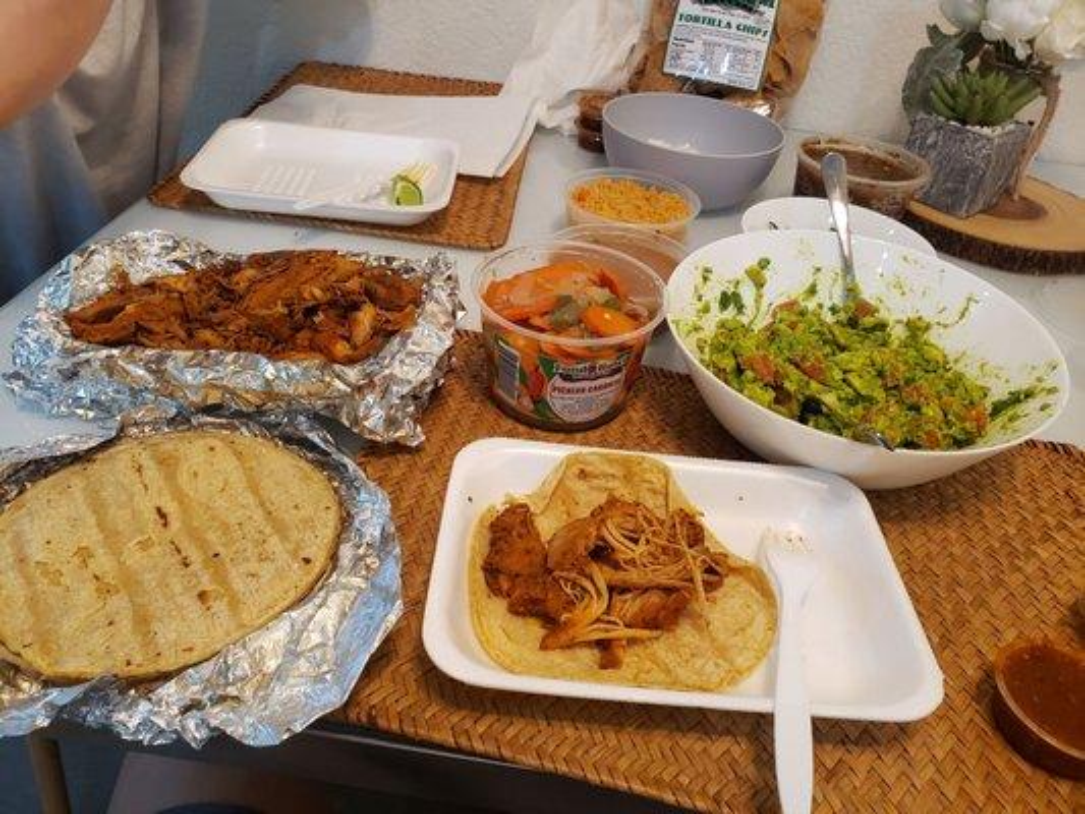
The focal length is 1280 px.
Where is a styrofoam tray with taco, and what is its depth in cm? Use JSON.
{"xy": [664, 583], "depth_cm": 64.7}
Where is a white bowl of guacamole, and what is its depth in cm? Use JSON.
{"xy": [860, 357], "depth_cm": 75.0}
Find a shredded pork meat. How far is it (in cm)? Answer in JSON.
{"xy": [261, 308], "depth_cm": 76.6}
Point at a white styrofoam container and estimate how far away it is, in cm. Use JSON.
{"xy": [735, 511], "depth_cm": 70.8}
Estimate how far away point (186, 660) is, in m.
0.59
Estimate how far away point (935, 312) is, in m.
0.80
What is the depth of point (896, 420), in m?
0.72
